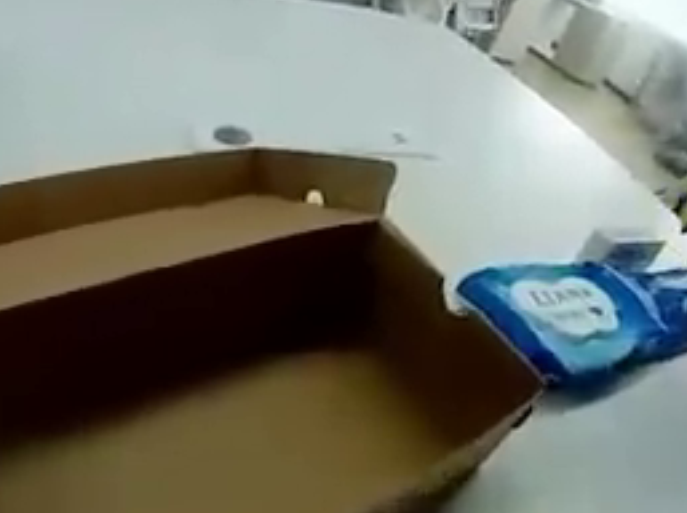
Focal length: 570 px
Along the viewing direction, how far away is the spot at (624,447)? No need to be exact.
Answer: Relative to the camera, the spot at (624,447) sits at a depth of 38 centimeters.
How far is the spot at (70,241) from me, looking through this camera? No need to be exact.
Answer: The spot at (70,241) lies at roughly 33 centimeters from the camera.
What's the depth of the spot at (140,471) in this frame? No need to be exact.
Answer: The depth of the spot at (140,471) is 27 centimeters.
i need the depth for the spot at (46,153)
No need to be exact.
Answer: From the lens, the spot at (46,153) is about 46 centimeters away.
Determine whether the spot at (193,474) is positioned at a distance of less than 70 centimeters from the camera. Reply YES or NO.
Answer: YES.
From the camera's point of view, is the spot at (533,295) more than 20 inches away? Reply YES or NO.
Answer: NO.
